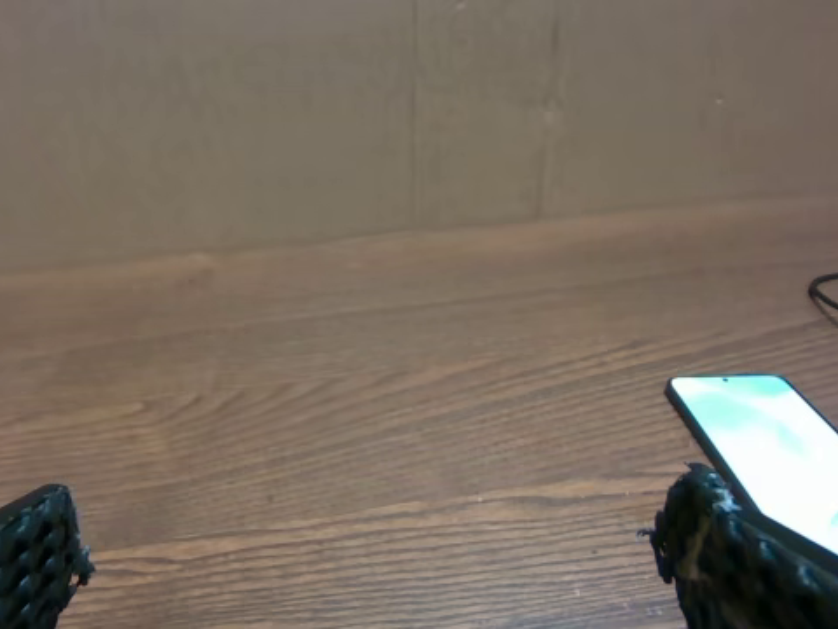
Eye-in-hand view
The gap between the jaw tips and the phone is about 31.5 centimeters.
